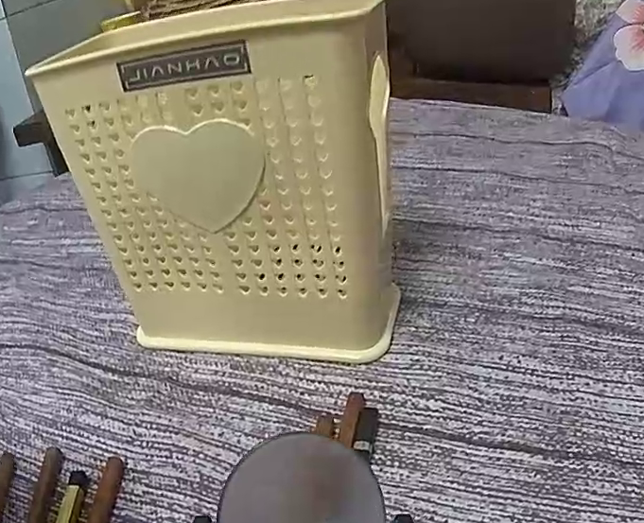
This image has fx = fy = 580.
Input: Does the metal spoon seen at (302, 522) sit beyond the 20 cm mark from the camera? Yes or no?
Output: no
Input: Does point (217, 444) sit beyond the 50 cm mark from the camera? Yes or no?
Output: no
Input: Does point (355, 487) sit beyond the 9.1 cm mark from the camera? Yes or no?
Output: yes
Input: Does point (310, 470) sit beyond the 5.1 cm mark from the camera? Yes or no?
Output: yes
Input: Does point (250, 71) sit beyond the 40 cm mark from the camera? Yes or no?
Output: no
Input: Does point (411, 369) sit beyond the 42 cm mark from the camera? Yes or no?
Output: no
